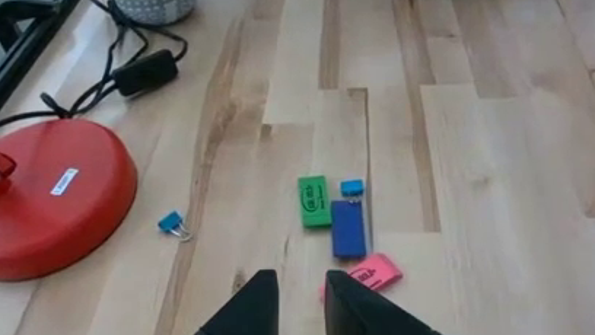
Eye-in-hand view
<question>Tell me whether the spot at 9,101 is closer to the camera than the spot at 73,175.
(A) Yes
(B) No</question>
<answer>(B) No</answer>
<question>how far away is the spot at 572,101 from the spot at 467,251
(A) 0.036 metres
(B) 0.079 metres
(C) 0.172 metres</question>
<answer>(C) 0.172 metres</answer>
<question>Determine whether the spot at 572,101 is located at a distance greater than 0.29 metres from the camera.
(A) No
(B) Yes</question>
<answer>(B) Yes</answer>
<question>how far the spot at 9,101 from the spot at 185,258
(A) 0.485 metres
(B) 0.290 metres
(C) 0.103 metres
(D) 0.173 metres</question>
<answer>(B) 0.290 metres</answer>
